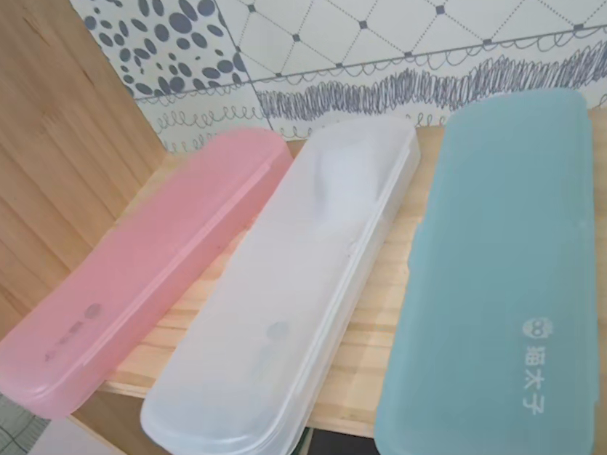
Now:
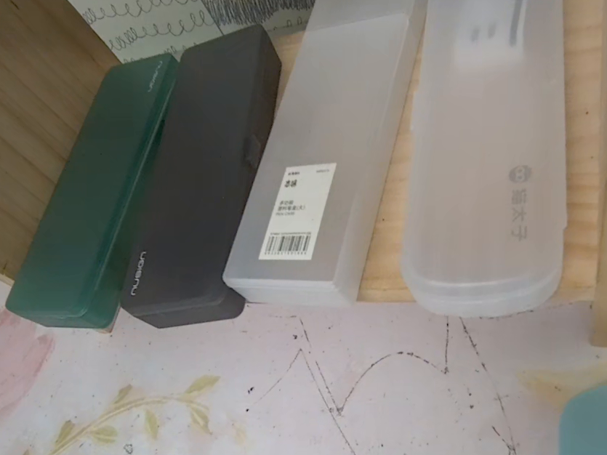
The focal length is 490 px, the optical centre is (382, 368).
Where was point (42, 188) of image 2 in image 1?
hidden
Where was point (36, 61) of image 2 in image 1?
hidden
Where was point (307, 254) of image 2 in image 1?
out of view
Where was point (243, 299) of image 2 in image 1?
out of view
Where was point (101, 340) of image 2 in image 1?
out of view
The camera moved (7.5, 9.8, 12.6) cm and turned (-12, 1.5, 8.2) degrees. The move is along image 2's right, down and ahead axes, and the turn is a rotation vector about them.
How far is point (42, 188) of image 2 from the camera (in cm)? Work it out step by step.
Same point in image 1: hidden, so can't triangulate
Estimated depth ≈ 35.2 cm
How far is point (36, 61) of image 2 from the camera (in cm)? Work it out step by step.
Same point in image 1: hidden, so can't triangulate
Estimated depth ≈ 34.5 cm
